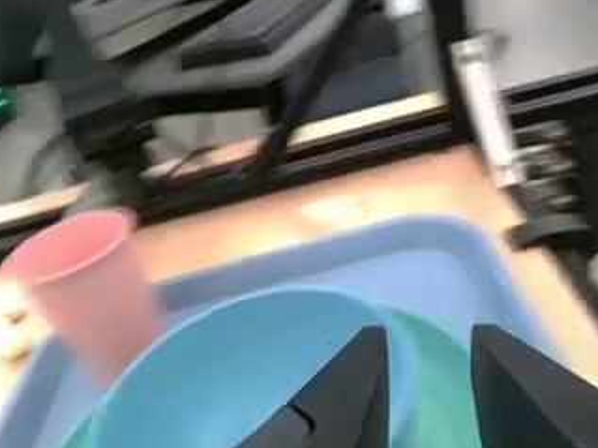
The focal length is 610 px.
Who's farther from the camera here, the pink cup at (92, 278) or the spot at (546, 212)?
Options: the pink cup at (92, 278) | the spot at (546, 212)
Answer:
the spot at (546, 212)
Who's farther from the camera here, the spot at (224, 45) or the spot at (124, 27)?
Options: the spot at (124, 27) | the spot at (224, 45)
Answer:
the spot at (124, 27)
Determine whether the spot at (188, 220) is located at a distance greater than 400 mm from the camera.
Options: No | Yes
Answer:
Yes
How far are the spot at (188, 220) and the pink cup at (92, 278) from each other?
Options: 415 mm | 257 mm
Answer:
257 mm
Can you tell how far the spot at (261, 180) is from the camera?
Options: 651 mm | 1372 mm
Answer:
651 mm
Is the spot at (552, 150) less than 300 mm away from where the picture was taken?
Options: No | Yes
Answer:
No
